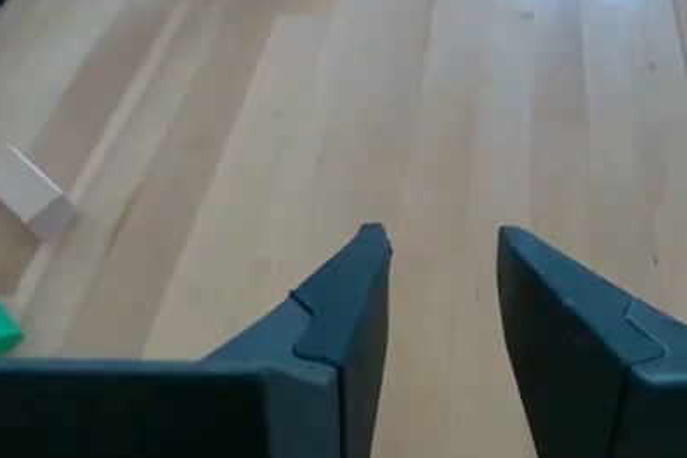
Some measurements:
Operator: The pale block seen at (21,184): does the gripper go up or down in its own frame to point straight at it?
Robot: down
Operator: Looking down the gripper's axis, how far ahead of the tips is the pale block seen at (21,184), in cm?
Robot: 24.3 cm
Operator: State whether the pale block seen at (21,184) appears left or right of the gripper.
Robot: left
